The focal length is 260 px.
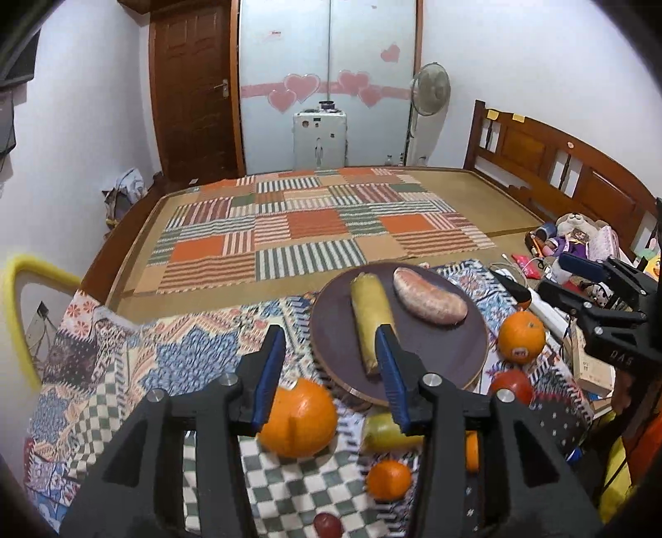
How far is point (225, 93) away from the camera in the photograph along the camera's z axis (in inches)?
73.24

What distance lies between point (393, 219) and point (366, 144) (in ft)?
4.804

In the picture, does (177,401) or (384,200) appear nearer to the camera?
(177,401)

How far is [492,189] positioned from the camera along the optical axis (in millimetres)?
1255

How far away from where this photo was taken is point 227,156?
2.261m

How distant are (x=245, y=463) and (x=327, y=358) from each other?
4.96 inches

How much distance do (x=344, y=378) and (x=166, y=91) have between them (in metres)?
2.813

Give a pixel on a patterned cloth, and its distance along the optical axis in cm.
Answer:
(174,356), 23.7 cm

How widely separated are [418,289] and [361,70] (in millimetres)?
2076

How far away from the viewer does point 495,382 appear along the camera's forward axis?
18.9cm

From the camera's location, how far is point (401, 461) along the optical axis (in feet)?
0.527

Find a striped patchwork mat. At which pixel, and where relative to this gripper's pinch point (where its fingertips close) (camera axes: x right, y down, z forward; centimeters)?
(315, 232), offset (-5.2, -14.2, 65.2)

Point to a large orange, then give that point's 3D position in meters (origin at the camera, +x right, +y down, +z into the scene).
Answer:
[300,417], at (-0.021, 0.102, 0.150)

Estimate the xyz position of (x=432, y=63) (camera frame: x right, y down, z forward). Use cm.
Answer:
(68.8, -139.3, 122.7)

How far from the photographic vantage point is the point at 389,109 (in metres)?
1.847

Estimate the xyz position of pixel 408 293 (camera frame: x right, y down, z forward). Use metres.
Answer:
(0.087, 0.030, 0.282)

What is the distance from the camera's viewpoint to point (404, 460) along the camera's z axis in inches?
6.33

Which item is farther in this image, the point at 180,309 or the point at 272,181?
the point at 272,181

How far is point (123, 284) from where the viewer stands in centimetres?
57.0

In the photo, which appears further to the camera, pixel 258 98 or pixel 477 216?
pixel 258 98
